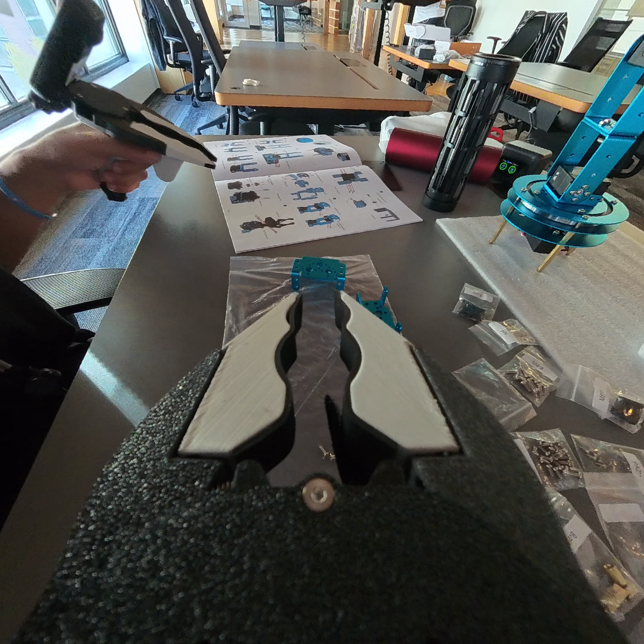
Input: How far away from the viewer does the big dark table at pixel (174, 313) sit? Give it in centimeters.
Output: 27.6
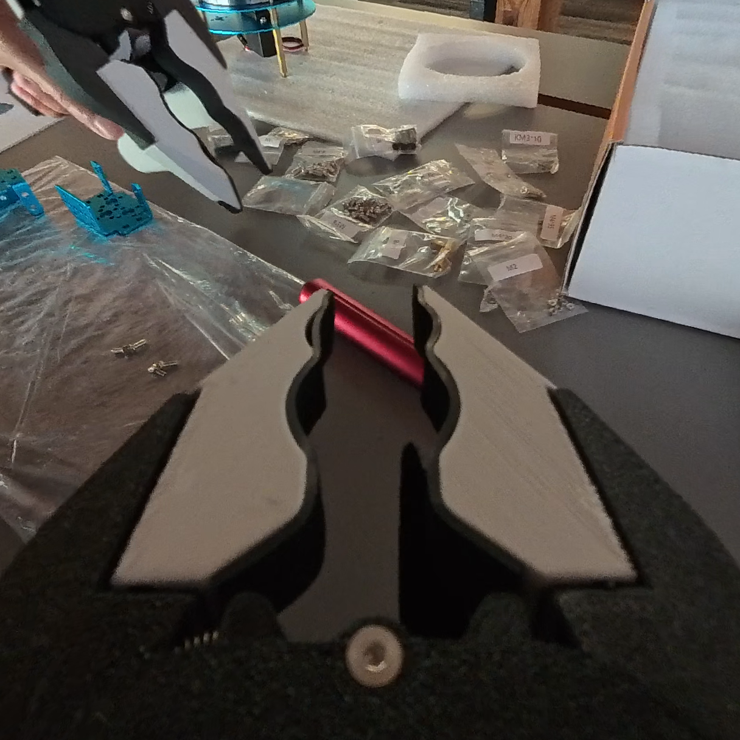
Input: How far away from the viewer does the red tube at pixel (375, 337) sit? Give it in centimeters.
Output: 23.2
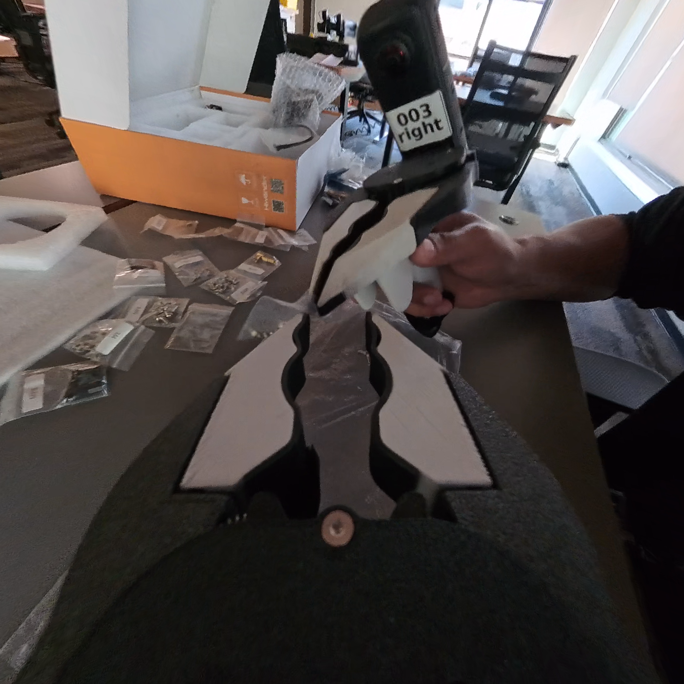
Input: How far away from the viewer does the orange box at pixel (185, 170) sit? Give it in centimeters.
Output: 35.7
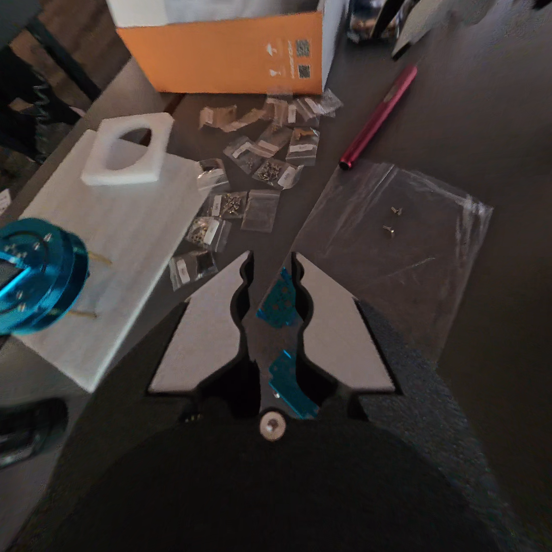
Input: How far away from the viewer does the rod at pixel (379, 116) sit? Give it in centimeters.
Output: 28.2
